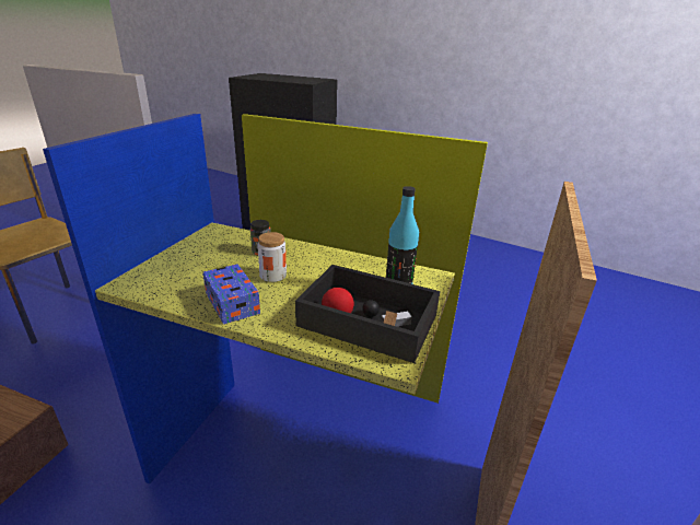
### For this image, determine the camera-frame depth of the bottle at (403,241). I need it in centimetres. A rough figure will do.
The image puts the bottle at (403,241) at a depth of 109 cm.

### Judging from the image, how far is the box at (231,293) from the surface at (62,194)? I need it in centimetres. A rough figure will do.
The segment joining the box at (231,293) and the surface at (62,194) has a length of 46 cm.

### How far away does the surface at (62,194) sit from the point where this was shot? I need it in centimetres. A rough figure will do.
In this image, the depth of the surface at (62,194) is roughly 101 cm.

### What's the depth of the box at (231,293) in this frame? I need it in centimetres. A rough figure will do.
The estimated depth of the box at (231,293) from the camera is 104 cm.

